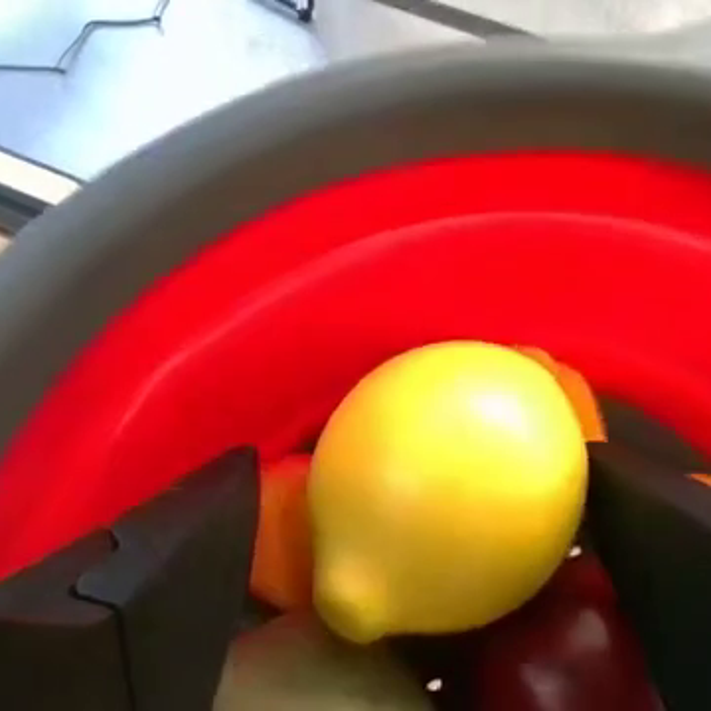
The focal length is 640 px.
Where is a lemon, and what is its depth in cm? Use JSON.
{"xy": [449, 463], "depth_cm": 10.4}
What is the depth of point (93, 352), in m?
0.090
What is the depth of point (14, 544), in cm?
8.8
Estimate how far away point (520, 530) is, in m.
0.103
